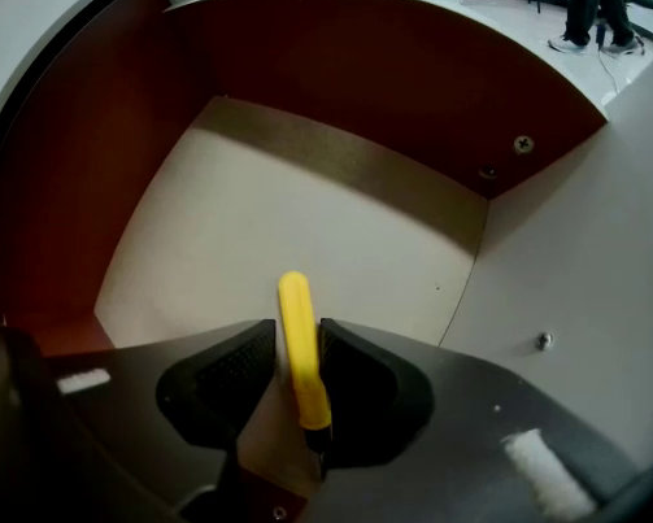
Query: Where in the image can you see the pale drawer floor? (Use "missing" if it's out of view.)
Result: 275,201
